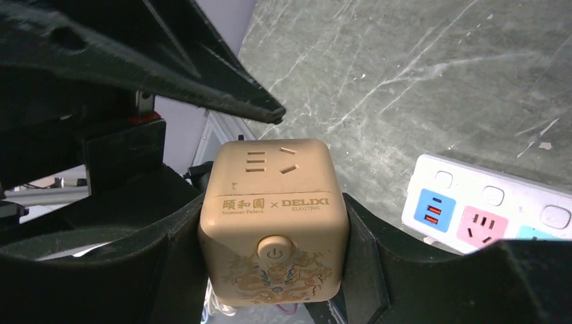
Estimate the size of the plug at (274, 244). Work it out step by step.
Physical size ≈ 7.4 cm
Opposite edges: (268, 140), (278, 303)
Size in the image = √((278 - 268)² + (303 - 140)²) = 163 px
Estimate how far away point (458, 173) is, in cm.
26.7
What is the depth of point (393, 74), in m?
0.348
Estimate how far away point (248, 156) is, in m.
0.133
